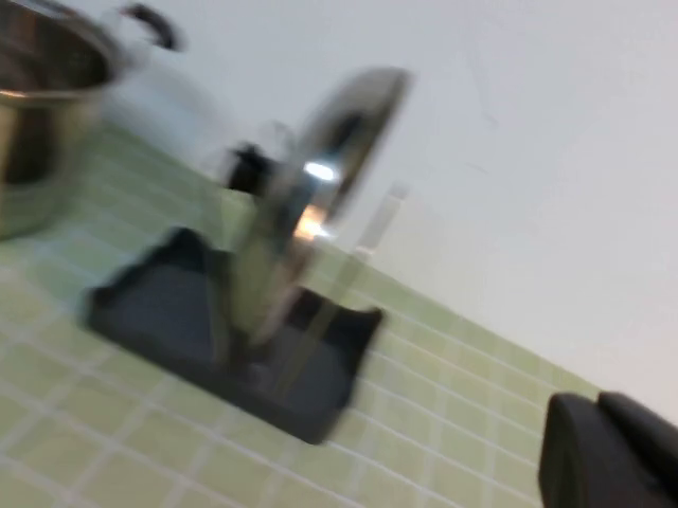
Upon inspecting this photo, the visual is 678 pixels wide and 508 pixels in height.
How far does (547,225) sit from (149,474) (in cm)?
42.1

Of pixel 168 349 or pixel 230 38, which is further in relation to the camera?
pixel 230 38

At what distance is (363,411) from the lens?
49.9 cm

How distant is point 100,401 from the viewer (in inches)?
16.12

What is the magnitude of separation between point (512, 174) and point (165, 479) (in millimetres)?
408

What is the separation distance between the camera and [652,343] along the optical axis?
2.074 ft

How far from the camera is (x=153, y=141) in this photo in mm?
722

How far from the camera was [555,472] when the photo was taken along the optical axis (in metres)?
0.110

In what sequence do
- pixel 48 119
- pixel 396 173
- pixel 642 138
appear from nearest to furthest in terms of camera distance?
1. pixel 48 119
2. pixel 642 138
3. pixel 396 173

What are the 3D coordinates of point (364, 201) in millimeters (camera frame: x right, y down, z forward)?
(29, -69, 670)

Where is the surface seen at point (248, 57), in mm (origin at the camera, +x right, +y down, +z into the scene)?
(-89, -212, 651)

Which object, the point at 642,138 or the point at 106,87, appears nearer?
the point at 106,87

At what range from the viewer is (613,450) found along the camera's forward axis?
9.4 centimetres

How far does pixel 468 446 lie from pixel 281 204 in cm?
26.9

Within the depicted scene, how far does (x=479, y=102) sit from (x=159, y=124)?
1.147ft

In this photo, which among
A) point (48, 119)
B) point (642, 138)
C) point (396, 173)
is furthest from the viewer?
point (396, 173)

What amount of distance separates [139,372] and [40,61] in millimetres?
324

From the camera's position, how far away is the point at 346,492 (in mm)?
428

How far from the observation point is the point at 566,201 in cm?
60.0

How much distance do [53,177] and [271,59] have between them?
253 mm

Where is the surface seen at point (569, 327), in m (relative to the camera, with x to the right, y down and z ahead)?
(0.235, 0.061, 0.655)

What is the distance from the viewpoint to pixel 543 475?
118 millimetres

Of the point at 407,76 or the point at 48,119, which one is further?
the point at 407,76
